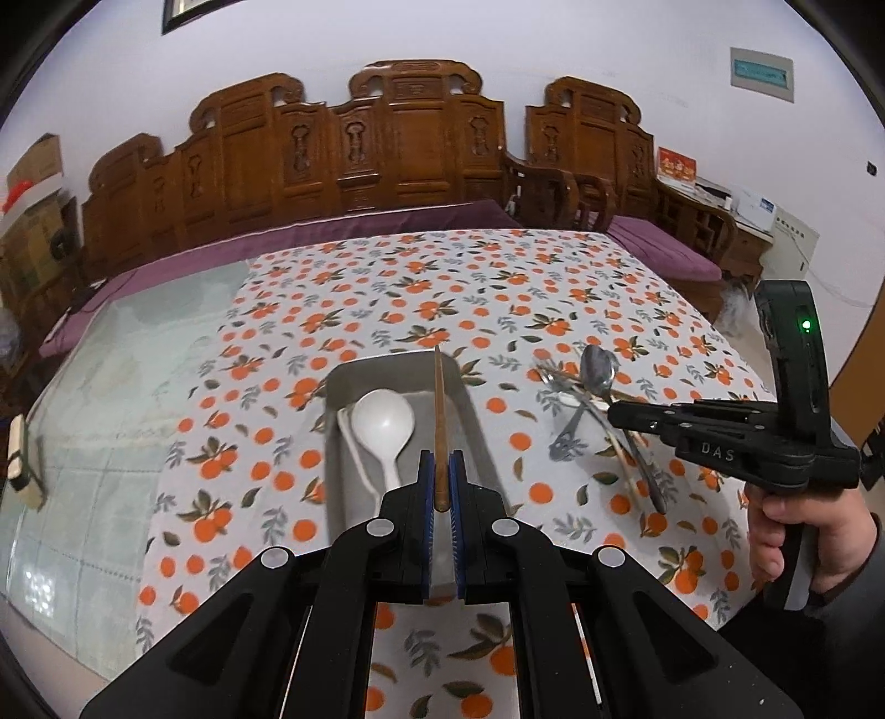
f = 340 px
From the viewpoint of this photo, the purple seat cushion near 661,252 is 93.8 cm away.
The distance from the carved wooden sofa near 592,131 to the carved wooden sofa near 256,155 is 143.7 cm.
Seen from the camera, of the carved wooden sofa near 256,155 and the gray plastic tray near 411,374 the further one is the carved wooden sofa.
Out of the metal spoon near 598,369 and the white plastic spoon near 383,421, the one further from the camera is the white plastic spoon.
